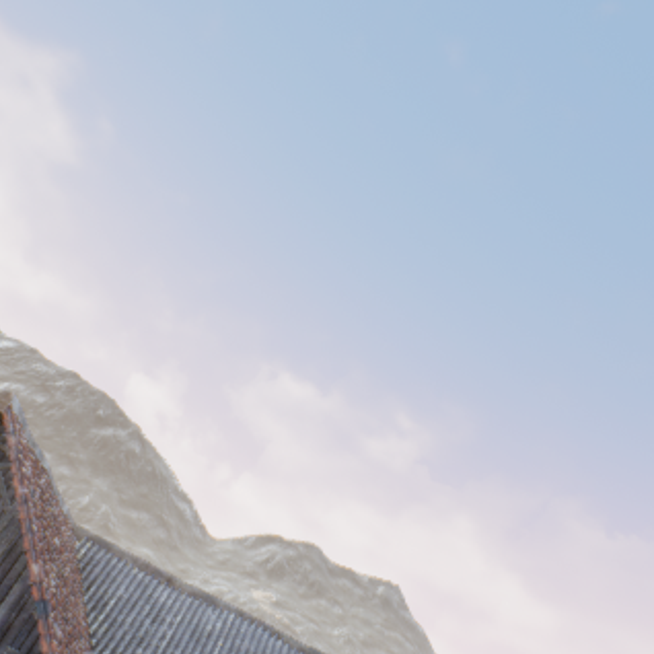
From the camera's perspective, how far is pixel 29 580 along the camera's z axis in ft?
28.2

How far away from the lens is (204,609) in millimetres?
15721

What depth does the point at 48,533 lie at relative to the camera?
10.5 m

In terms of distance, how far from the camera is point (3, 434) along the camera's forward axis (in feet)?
33.0

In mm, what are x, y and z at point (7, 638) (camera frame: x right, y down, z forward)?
(-4302, 4208, 8742)

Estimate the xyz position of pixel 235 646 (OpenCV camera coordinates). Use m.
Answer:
(-2.14, 7.44, 15.14)

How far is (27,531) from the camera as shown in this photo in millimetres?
8840

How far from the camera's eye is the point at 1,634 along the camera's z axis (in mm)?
8757

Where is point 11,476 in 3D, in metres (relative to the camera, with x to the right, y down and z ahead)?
(-4.75, 2.27, 9.80)

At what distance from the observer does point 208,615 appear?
15.6m

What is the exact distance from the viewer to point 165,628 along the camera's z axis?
14.8 metres

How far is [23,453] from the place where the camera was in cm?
976
